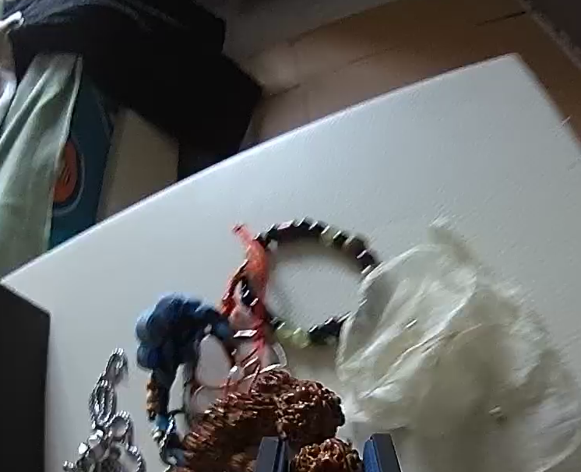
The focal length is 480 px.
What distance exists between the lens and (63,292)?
11.34 inches

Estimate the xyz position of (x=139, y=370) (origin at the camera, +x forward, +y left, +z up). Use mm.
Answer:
(224, 76, -64)

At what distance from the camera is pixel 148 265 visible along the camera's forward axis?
26.1 centimetres

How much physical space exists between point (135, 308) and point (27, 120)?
457 mm

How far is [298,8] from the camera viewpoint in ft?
4.278

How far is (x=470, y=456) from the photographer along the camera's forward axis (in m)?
0.137

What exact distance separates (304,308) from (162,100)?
76.3 centimetres

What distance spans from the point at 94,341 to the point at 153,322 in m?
0.086

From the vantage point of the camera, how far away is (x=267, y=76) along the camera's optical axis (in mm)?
1154

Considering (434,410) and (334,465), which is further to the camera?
(434,410)

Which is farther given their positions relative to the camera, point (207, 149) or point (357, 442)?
point (207, 149)

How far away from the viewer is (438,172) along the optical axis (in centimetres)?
20.6

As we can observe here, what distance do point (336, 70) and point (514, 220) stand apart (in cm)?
95.0

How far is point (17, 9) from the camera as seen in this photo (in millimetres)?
993

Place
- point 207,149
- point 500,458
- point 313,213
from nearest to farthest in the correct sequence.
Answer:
point 500,458 < point 313,213 < point 207,149

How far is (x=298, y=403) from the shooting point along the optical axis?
0.411 ft

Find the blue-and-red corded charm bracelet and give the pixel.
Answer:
(191, 332)

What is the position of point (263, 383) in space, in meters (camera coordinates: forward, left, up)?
(0.138, 0.008, -0.043)
